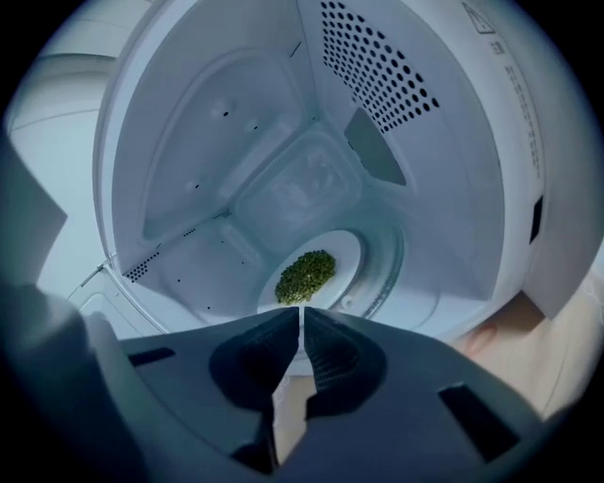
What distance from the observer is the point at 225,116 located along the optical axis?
112mm
